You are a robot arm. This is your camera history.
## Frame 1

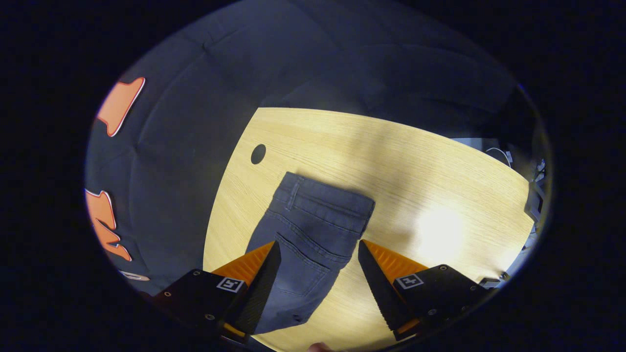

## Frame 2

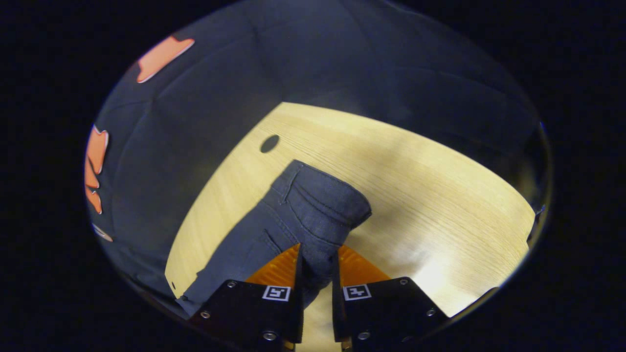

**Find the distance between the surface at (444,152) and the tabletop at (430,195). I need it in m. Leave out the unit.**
0.080

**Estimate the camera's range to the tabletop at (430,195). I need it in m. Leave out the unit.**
0.146

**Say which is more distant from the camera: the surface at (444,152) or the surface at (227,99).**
surface at (227,99)

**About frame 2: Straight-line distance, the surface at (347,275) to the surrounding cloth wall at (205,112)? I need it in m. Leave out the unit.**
0.448

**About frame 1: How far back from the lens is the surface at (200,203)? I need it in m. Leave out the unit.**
0.405

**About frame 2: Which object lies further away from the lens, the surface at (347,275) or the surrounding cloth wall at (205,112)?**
surrounding cloth wall at (205,112)

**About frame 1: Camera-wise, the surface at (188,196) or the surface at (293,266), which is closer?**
surface at (293,266)

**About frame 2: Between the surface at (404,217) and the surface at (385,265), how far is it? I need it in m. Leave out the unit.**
0.063

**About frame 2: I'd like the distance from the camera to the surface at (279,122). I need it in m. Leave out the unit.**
0.379

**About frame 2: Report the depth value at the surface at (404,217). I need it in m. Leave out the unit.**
0.149

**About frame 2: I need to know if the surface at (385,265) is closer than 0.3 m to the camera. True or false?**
true

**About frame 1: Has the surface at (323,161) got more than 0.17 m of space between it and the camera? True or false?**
true

